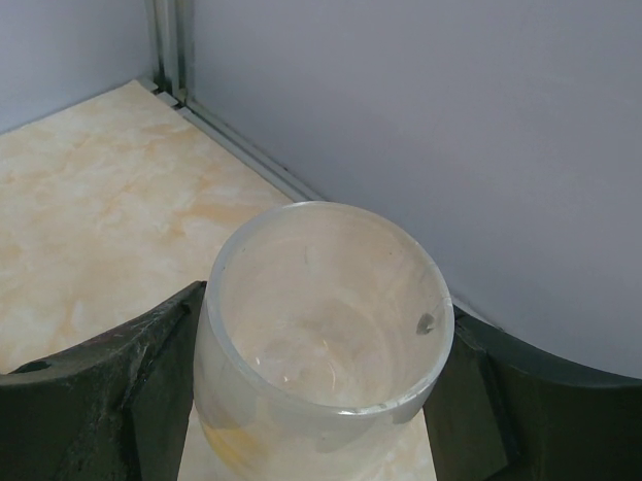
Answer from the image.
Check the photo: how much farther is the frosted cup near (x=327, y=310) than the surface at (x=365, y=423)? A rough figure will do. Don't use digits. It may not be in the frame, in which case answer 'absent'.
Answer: fifty-seven millimetres
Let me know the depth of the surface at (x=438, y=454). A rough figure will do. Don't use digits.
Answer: one hundred nineteen millimetres
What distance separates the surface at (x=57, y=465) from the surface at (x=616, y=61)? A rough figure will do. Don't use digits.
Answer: two hundred eighty-one millimetres
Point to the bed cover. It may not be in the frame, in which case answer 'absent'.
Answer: absent
